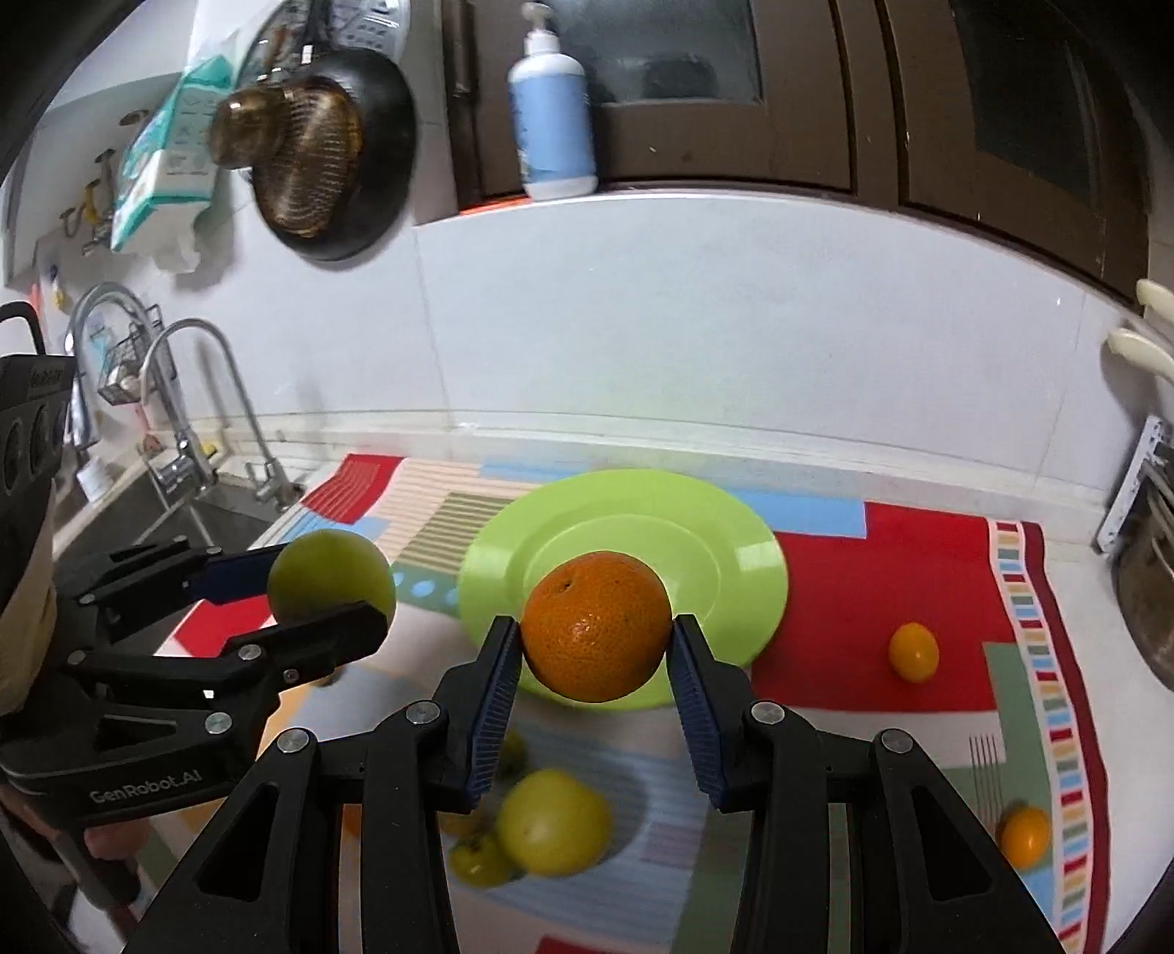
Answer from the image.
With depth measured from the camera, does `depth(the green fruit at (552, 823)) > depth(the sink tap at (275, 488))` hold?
no
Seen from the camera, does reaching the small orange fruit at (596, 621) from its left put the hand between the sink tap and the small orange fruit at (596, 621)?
yes
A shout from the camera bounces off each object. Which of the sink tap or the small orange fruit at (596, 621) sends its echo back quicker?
the small orange fruit
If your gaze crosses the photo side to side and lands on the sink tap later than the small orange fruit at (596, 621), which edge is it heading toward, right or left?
left
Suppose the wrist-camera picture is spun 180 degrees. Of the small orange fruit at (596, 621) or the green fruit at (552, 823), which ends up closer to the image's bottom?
the small orange fruit
